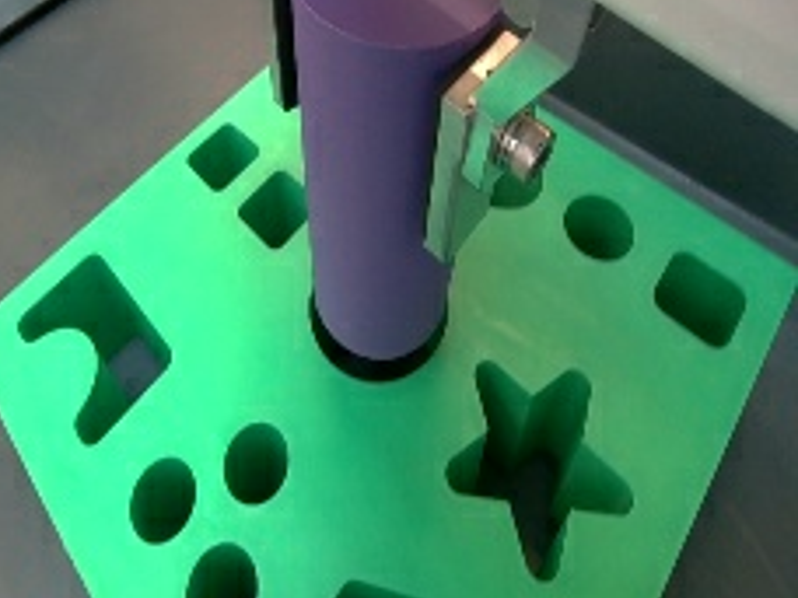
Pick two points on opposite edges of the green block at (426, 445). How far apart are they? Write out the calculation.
Real span ≈ 24.3 cm
Edge pixels: (36, 275), (674, 554)
Span in pixels = √((674 - 36)² + (554 - 275)²) = 696 px
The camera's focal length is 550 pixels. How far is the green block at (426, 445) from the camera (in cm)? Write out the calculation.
Distance from the camera = focal length × real span / span in pixels = 550 × 24.3 / 696 = 19.2 cm
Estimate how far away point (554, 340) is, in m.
0.194
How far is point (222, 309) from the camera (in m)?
0.212
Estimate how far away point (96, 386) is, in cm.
20.3
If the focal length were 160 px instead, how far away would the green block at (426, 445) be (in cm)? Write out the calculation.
Distance from the camera = focal length × real span / span in pixels = 160 × 24.3 / 696 = 5.6 cm
